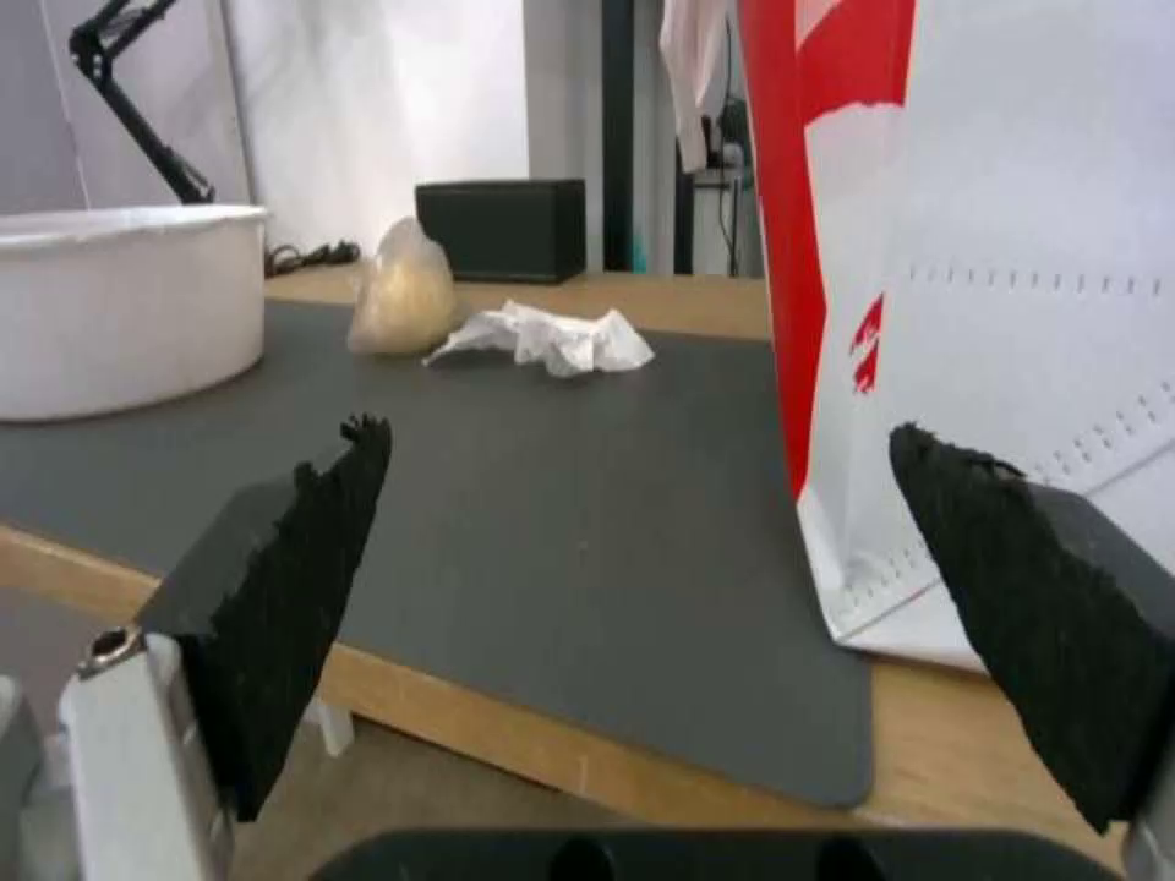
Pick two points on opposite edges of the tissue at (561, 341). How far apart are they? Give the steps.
Real size: about 15.3 cm
Opposite edges: (456, 331), (652, 350)
Size in the image = sqrt((652 - 456)^2 + (350 - 331)^2) = 197 px
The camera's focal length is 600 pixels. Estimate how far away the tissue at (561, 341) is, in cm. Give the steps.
Depth = focal length * real size / size in the image = 600 * 15.3 / 197 = 46.6 cm
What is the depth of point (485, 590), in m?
0.240
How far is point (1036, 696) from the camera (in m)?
0.085
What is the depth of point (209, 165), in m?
1.043
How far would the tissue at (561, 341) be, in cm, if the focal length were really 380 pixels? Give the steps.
Depth = focal length * real size / size in the image = 380 * 15.3 / 197 = 29.5 cm
